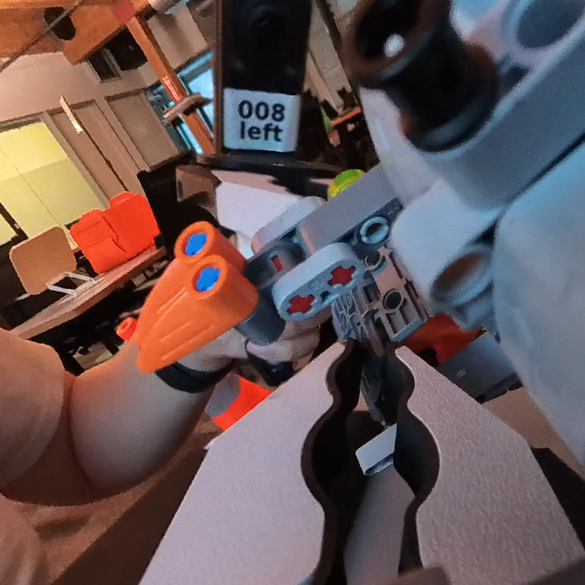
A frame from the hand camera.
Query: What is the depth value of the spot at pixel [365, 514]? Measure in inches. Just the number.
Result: 10.2
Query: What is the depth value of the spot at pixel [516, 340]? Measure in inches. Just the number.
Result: 2.4
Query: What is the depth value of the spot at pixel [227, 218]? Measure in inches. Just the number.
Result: 8.3
